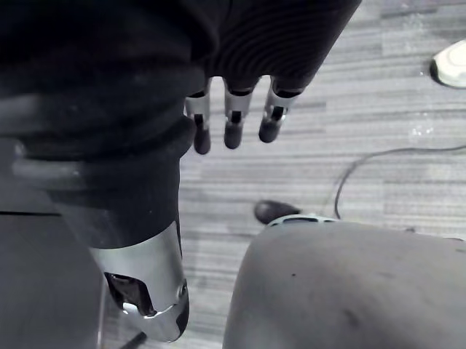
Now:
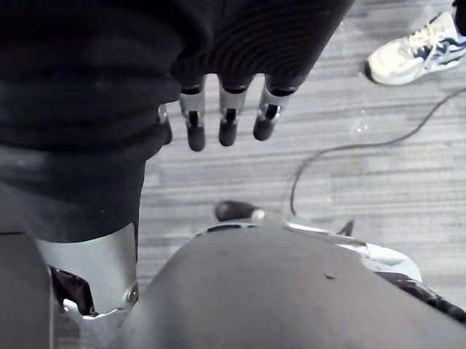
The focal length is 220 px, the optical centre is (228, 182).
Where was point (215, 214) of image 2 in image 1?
[254, 213]
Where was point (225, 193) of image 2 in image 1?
[265, 193]
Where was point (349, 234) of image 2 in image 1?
hidden
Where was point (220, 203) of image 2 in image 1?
[259, 202]
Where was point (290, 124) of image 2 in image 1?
[342, 125]
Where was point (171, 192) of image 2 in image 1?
[212, 187]
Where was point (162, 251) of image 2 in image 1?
[200, 245]
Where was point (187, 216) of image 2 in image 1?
[226, 212]
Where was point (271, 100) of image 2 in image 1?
moved
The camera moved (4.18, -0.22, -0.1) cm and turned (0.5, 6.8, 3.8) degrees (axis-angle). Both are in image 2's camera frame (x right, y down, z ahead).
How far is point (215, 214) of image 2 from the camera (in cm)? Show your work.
Same point in image 1: (254, 213)
Lens distortion: small
Corrected for the turn = (254, 213) rotated by (-0.5, -6.8, -3.8) degrees = (230, 214)
Disparity in x = 230 - 215 = 15 px
Pixels from centre = 230 - 228 = 2 px
Depth = (focal length · move right - pixels from centre · move ahead) / disparity = (220 · 4.18 - 2 · (-0.1)) / 15 = (919.6 - (-0.2)) / 15 = 919.8 / 15 = 61.3 cm
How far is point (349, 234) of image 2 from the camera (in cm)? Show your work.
Same point in image 1: hidden, so can't triangulate
Depth ≈ 56.3 cm
